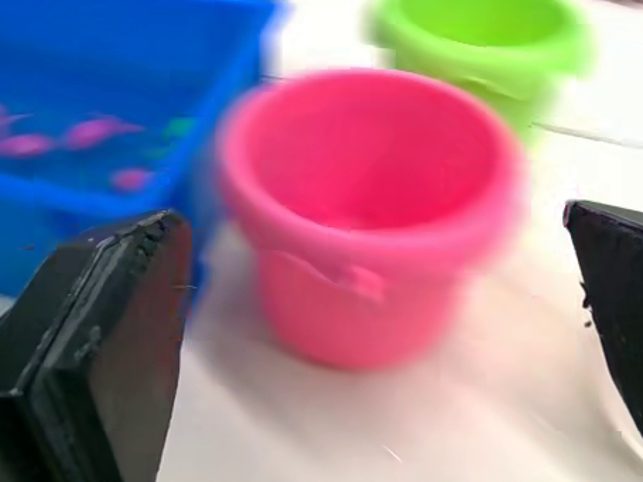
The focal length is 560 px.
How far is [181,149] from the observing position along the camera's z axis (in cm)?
20.8

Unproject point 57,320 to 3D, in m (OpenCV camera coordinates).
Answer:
(-0.030, 0.009, 0.064)

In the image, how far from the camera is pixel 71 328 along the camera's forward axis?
6.3 cm

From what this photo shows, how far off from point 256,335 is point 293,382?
1.07 inches

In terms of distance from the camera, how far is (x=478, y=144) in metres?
0.214

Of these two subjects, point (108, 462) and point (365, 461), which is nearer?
point (108, 462)

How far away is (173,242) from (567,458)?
0.186 meters

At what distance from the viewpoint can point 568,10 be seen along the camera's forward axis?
28.8 cm

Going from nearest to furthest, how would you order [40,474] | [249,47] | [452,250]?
[40,474], [452,250], [249,47]

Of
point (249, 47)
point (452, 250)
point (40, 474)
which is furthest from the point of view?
point (249, 47)

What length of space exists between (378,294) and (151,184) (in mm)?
85

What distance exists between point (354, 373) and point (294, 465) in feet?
0.140

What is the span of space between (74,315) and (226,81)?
0.648ft

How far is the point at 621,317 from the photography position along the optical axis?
0.264 ft

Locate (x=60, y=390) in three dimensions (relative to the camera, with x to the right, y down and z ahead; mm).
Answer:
(-28, 16, 61)

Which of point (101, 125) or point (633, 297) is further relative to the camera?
point (101, 125)

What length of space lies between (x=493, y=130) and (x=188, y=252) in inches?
5.83

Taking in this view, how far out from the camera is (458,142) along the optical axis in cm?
22.3

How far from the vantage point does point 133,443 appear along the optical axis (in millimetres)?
70

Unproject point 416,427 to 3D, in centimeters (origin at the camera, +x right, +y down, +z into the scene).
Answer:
(3.7, 7.2, 21.5)

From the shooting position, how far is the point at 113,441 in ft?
0.214

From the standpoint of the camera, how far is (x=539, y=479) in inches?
7.94

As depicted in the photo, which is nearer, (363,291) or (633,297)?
(633,297)
